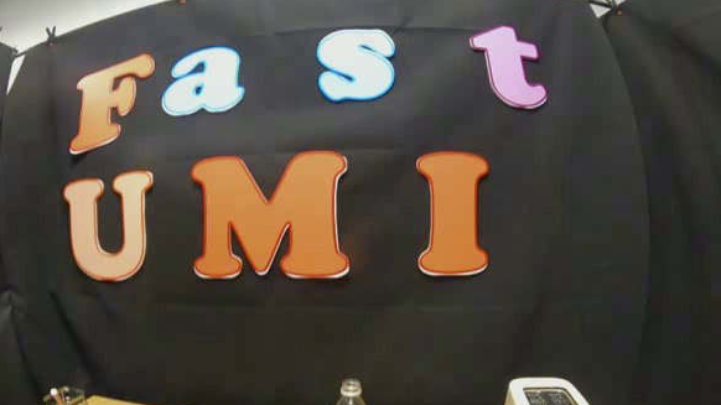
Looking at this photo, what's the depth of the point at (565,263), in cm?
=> It's about 80.5cm away.
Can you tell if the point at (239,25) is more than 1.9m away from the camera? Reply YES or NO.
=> NO
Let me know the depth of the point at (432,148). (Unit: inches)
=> Somewhere near 33.8in.
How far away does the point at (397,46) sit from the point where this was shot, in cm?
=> Around 91.4cm.
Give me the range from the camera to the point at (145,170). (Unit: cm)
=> 83.0cm from the camera.
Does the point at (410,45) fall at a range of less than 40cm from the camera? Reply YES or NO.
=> NO
